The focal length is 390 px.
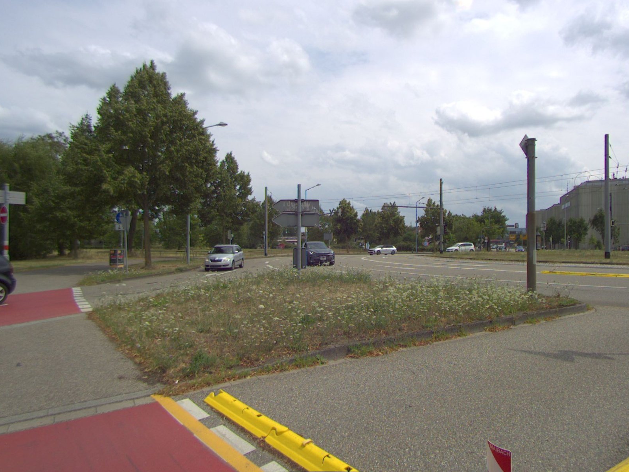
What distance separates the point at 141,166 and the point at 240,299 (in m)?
18.1

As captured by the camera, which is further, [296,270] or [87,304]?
[296,270]

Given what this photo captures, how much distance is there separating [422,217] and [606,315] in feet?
228

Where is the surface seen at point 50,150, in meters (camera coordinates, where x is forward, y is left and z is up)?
(37.16, 24.61, 7.65)

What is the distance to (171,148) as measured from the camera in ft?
71.1

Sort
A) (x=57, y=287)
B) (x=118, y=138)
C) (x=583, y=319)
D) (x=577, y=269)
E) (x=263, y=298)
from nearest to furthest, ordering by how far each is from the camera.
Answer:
(x=583, y=319) → (x=263, y=298) → (x=57, y=287) → (x=577, y=269) → (x=118, y=138)

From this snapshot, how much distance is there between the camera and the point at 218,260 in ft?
74.8

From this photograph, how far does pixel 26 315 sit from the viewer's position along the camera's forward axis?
26.7ft

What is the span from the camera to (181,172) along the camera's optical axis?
21.9 meters

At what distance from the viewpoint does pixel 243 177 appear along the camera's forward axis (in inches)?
1684

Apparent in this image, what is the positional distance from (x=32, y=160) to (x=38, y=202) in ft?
14.9

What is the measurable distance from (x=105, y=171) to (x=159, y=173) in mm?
2811

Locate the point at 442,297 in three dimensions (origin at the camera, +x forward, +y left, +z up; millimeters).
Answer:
(8169, -2748, -1269)

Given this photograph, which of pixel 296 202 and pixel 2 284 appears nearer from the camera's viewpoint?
pixel 2 284

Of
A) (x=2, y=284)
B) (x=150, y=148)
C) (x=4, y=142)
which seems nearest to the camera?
(x=2, y=284)

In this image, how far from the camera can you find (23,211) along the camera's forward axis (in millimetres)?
30912

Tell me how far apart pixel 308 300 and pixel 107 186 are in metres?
15.7

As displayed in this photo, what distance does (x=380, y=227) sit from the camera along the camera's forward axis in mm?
72610

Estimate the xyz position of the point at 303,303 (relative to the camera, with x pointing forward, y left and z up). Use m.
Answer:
(8.26, 0.23, -1.38)

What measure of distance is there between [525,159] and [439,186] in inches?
1505

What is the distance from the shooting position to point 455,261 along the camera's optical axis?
23.5m

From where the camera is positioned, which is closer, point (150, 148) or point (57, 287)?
point (57, 287)

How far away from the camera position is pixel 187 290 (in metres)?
9.32
